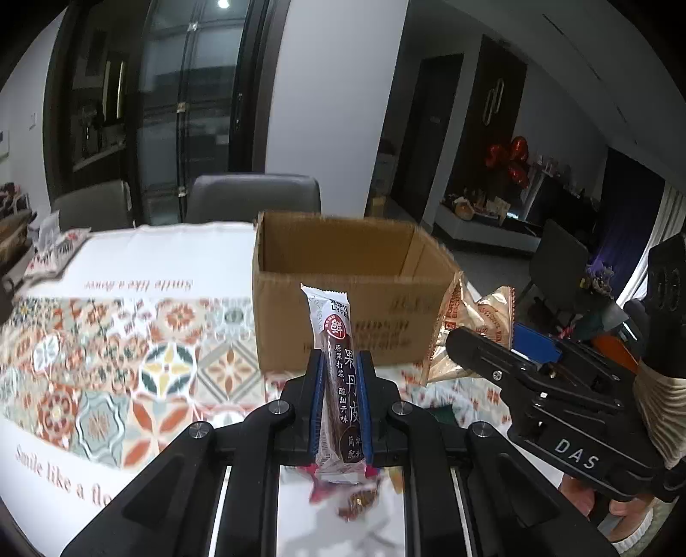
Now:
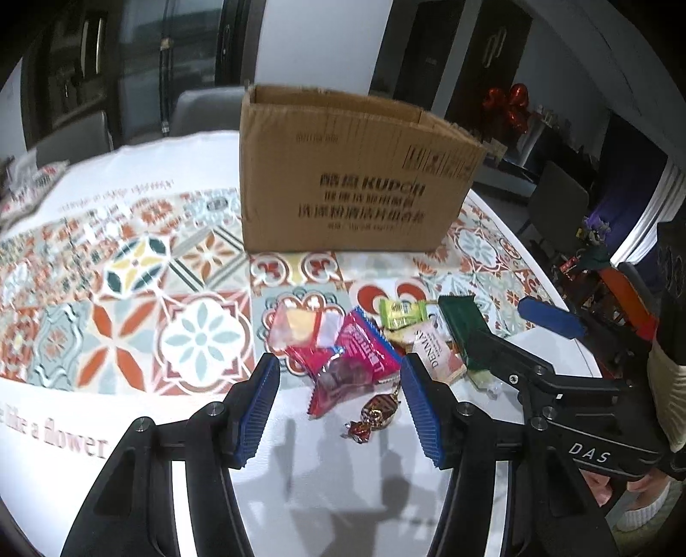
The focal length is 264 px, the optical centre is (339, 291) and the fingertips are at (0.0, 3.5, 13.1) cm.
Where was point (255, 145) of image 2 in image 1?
[266, 304]
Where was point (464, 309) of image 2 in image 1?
[442, 416]
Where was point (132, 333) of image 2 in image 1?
[170, 431]
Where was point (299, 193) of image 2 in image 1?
[303, 336]
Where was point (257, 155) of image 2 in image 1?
[267, 310]
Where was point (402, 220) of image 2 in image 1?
[390, 347]
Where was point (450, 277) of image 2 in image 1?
[434, 386]
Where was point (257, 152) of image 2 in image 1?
[267, 308]
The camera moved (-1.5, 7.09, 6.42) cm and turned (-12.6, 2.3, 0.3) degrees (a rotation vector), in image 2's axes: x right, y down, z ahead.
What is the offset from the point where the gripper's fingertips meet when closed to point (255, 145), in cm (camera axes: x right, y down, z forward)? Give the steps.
Same point in image 1: (266, 304)
Lens distortion: too large to triangulate
Estimated depth ~ 16.9 cm
Right of the camera ~ -6.3 cm
Down from the camera ~ -10.9 cm
Offset = (right, down, depth) - fingertips = (-6.3, -10.9, 16.9) - (0.0, 3.5, 13.1) = (-6.3, -14.4, 3.8) cm
Would closing now pinch that exact spot? no
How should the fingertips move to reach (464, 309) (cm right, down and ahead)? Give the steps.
Same point in image 1: (442, 416)
Lens distortion: too large to triangulate
Estimated depth ~ 25.4 cm
Right of the camera ~ 13.1 cm
Down from the camera ~ 1.9 cm
Offset = (right, down, depth) - fingertips = (13.1, 1.9, 25.4) - (0.0, 3.5, 13.1) = (13.1, -1.6, 12.3) cm
Would closing now pinch that exact spot? no
